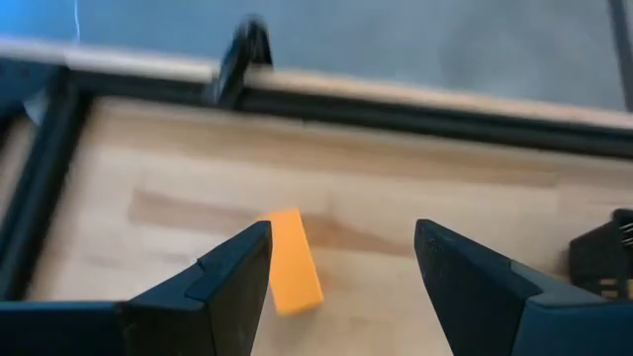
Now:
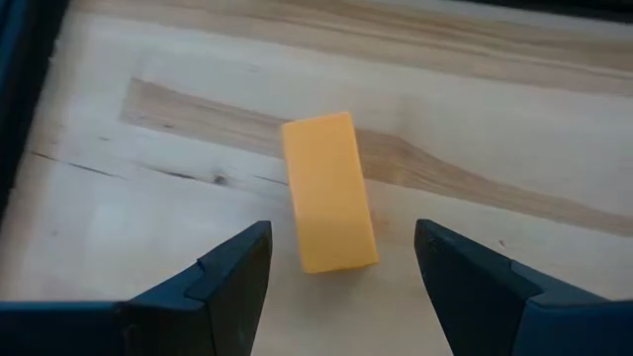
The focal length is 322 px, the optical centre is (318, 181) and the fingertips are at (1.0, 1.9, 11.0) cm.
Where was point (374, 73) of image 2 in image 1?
[309, 178]
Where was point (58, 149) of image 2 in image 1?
[72, 249]
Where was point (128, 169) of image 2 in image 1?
[134, 257]
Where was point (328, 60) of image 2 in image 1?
[278, 171]
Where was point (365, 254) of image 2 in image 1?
[315, 296]
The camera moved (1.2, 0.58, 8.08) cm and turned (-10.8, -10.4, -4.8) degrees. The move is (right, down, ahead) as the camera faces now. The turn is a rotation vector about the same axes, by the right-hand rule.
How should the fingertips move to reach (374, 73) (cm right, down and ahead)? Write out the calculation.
Match in image 1: (309, 178)
Lens distortion: small
Corrected for the turn = (309, 178) rotated by (10.8, 10.4, 4.8) degrees = (371, 118)
Parallax in y = 118 - 73 = 45 px
Pixels from centre = 118 - 181 = -63 px
Depth = (focal length · move down - pixels from centre · move ahead) / parallax = (322 · 0.58 - (-63) · 8.08) / 45 = (186.76 - (-509.04)) / 45 = 695.8 / 45 = 15.5 cm
Right of the camera = (x - centre x) · depth / focal length = (374 - 318) · 15.5 / 322 = 2.7 cm
Down from the camera = (y - centre y) · depth / focal length = (73 - 181) · 15.5 / 322 = -5.2 cm
Offset = (right, down, depth) - fingertips = (2.7, -5.2, 15.5) - (1.0, 1.9, 11.0) = (1.7, -7.1, 4.5) cm
Would closing now pinch that exact spot? no
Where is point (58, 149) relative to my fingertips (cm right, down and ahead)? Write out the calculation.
Match in image 1: (72, 249)
Lens distortion: small
Corrected for the turn = (72, 249) rotated by (10.8, 10.4, 4.8) degrees = (155, 167)
Parallax in x = 155 - 58 = 97 px
Pixels from centre = 155 - 318 = -163 px
Depth = (focal length · move right - pixels from centre · move ahead) / parallax = (322 · 1.2 - (-163) · 8.08) / 97 = (386.4 - (-1317.04)) / 97 = 1703.44 / 97 = 17.6 cm
Right of the camera ≈ -14.4 cm
Down from the camera ≈ -1.7 cm
Offset = (right, down, depth) - fingertips = (-14.4, -1.7, 17.6) - (1.0, 1.9, 11.0) = (-15.4, -3.6, 6.6) cm
Would closing now pinch that exact spot? no
